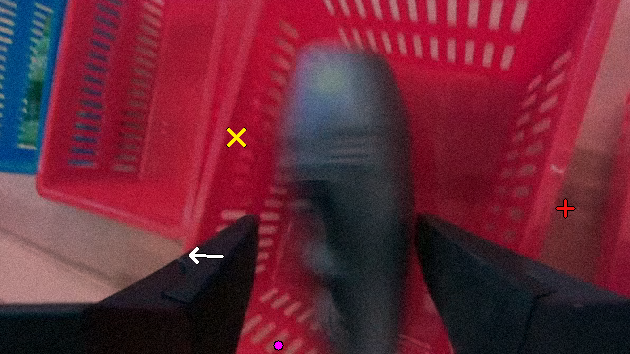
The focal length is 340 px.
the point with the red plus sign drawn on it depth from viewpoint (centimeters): 13.6
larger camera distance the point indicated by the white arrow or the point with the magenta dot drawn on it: point with the magenta dot drawn on it
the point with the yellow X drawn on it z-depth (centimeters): 14.4
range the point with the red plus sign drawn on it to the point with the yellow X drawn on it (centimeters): 13.5
